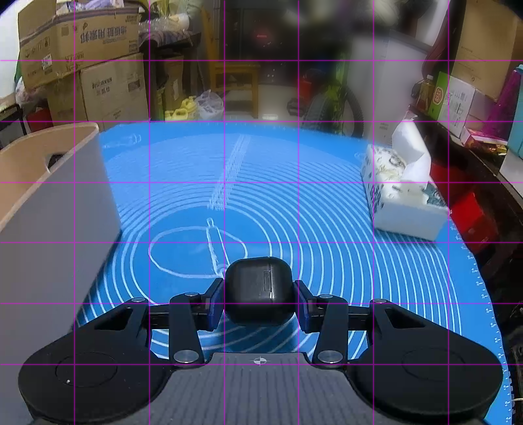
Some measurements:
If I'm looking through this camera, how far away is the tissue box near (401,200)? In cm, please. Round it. 23 centimetres.
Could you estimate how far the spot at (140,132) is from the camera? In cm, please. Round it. 45 centimetres.
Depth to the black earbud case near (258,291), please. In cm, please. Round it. 12 centimetres.
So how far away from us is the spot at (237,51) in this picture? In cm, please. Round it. 233 centimetres.
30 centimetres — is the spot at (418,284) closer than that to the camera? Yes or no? Yes.
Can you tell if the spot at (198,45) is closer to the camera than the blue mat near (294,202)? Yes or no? No.
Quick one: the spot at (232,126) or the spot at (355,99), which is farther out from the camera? The spot at (355,99).
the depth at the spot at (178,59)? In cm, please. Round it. 120 centimetres.
